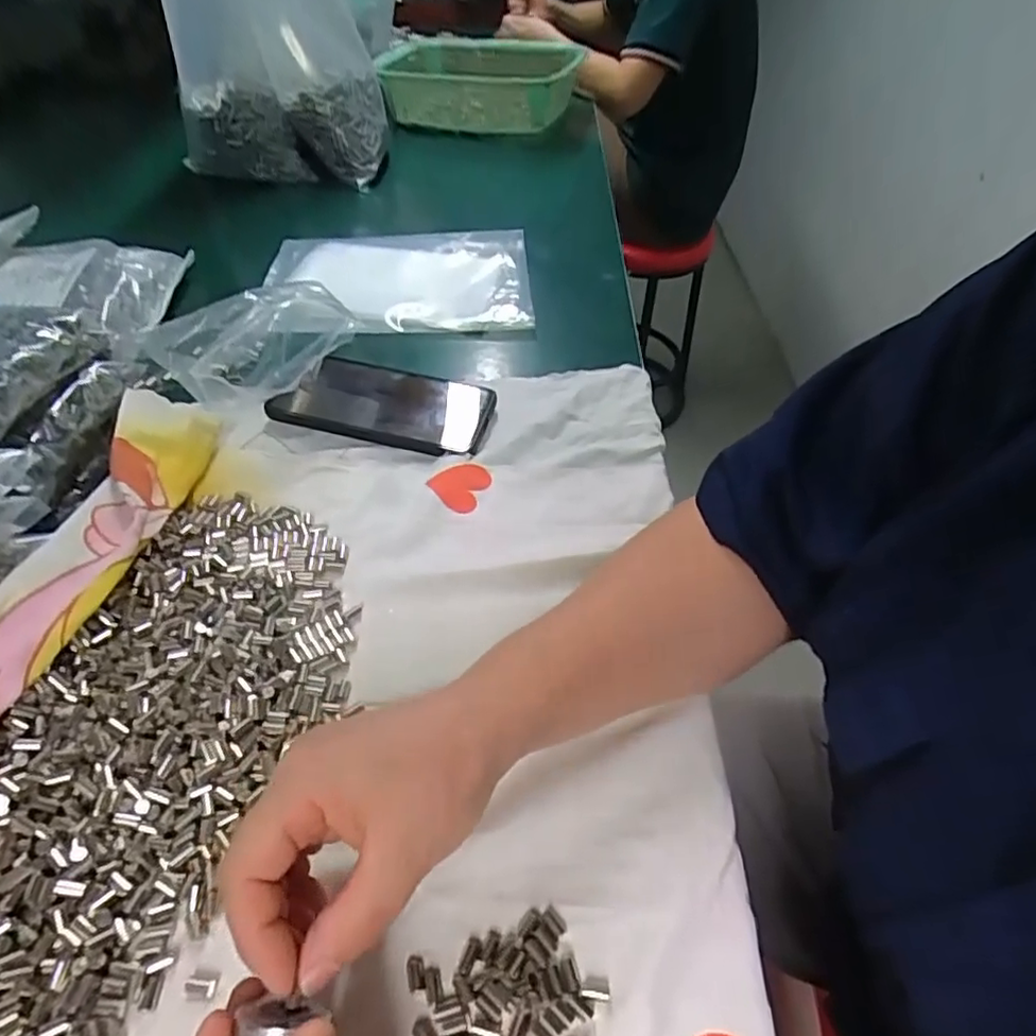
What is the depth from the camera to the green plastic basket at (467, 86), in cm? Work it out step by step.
Edge pixels: (377, 78), (576, 86)
True size parallel to the image plane ~ 28.8 cm
Apparent size = sqrt((576 - 377)**2 + (86 - 78)**2) = 199 px
Focal length ~ 660 px
Depth = focal length * true size / apparent size = 660 * 28.8 / 199 = 95.5 cm
